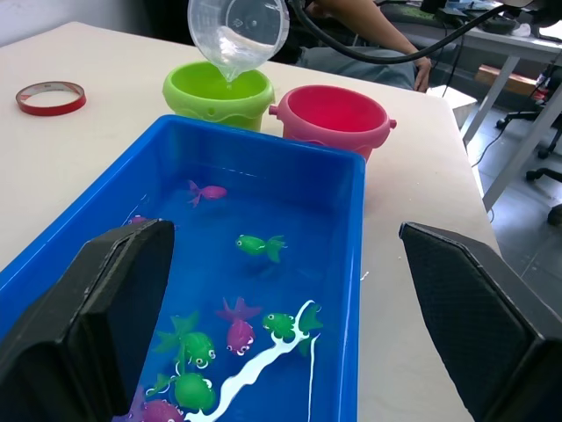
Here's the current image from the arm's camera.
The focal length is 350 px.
Not the pixel distance, the real one: how far is the seated person near (370, 23) from the surface at (309, 98) in inches? Round it. -> 26 inches
the depth at the surface at (384, 219) in inches? Round it. -> 14 inches
Is the gap between the camera and the seated person near (370, 23) smaller than 18 inches? Yes or no? -> No
Hey, which is nearer the camera, the surface at (218, 140) or the surface at (348, 354)? -> The surface at (348, 354)
The surface at (199, 25): less than 7 inches from camera? Yes or no? -> No
Need depth of the surface at (309, 98) from the camera. Use inches. Round it. -> 15 inches
At what distance from the camera does the surface at (326, 248) appear in inches? Round it. -> 12 inches
How far is the surface at (158, 369) from me, looking through this camera in inches? Round it. -> 8 inches
